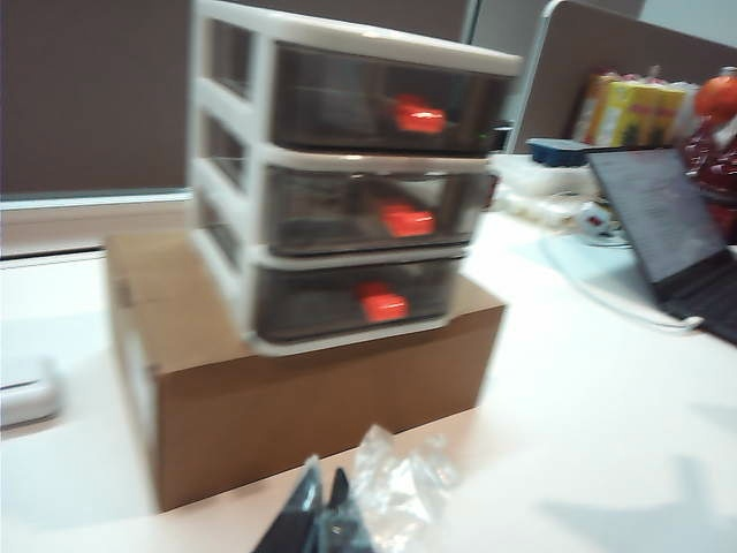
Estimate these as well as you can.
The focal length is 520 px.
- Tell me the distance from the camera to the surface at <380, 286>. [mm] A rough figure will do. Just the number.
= 295
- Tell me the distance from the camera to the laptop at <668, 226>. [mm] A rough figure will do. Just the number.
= 720
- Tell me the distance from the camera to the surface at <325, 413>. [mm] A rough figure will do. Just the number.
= 320
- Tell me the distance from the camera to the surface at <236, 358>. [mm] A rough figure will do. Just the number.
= 266
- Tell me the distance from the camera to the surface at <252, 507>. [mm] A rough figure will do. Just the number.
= 295
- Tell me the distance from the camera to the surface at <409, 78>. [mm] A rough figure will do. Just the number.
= 250
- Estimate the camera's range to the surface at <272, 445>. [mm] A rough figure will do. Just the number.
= 307
